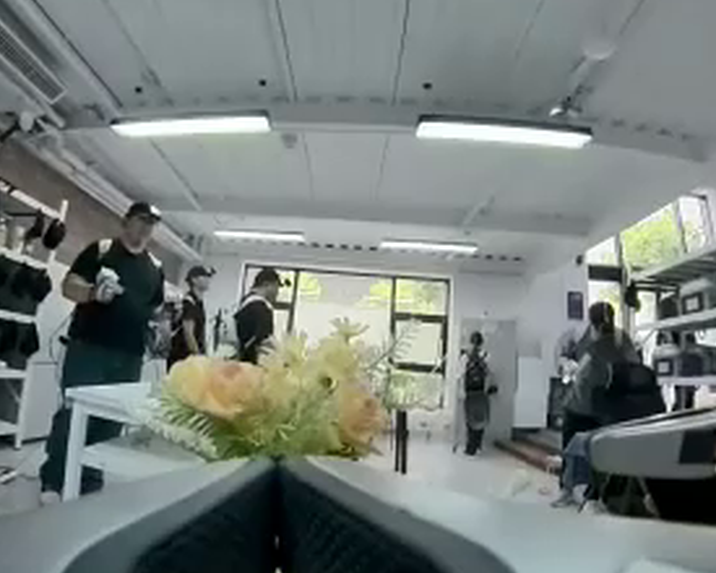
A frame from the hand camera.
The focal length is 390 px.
### Can you tell how far the flowers at x=266, y=386 is from the camera (cm)? Number only.
24

### If you stretched a string from the surface at x=329, y=431 straight to the surface at x=553, y=217, how long would it be (cm)? Number only.
550

